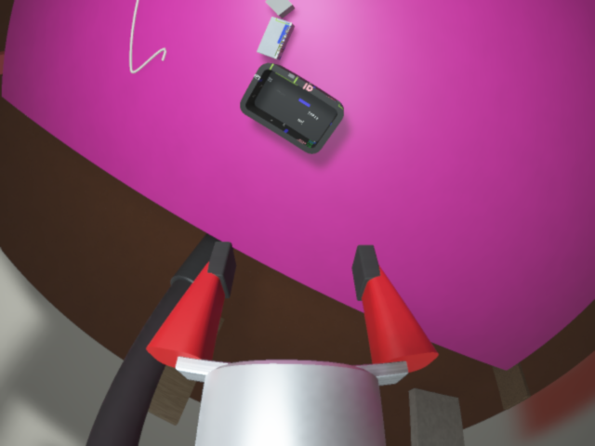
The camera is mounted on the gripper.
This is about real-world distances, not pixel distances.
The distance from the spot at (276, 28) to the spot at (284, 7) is 0.030 m.
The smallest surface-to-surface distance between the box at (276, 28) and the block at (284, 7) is 0.004 m.
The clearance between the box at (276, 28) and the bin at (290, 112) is 0.007 m.
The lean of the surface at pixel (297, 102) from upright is 90°.
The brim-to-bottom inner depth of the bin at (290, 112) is 0.037 m.
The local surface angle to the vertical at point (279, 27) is 90°.
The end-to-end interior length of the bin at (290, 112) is 0.105 m.
